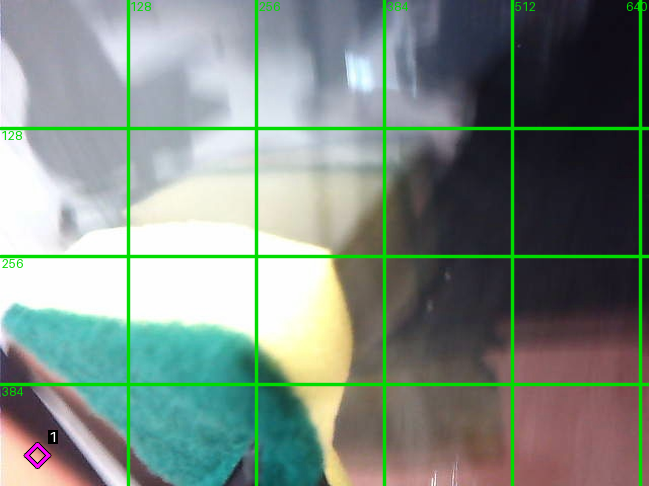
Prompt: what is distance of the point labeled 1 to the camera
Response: Roughly 41.1 centimetres.

